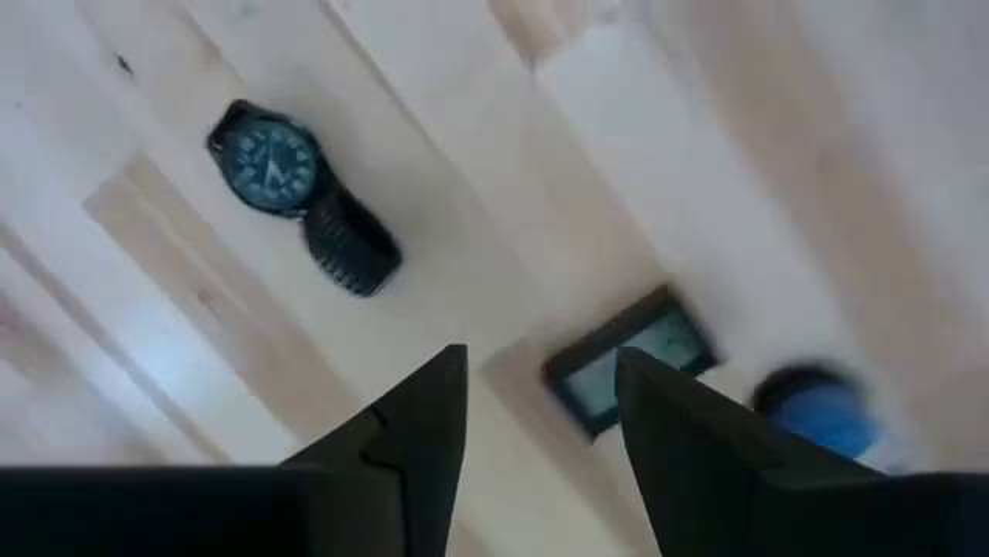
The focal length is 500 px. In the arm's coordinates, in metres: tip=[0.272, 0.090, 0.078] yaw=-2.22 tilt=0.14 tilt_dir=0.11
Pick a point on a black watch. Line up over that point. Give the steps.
Black watch: pixel (266, 152)
Spot straight below the gripper: (545, 269)
Offset right in the picture ≈ -0.099 m
Offset up in the picture ≈ 0.045 m
Picture right, in the arm's axes = (cos(yaw), sin(yaw)) = (cos(-2.22), sin(-2.22)) = (-0.605, -0.797)
Picture up, in the arm's axes = (-sin(yaw), cos(yaw)) = (0.797, -0.605)
Move = offset right × picture right + offset up × picture up = -0.099 × (-0.605, -0.797) + 0.045 × (0.797, -0.605) = (0.096, 0.052) m
Target = tip + move = (0.272, 0.090) + (0.096, 0.052) = (0.368, 0.142) m
Length of the move = √(0.096² + 0.052²) = 0.109 m
Lined up already (within 0.02 m)? 0.109 ≥ 0.02, so no
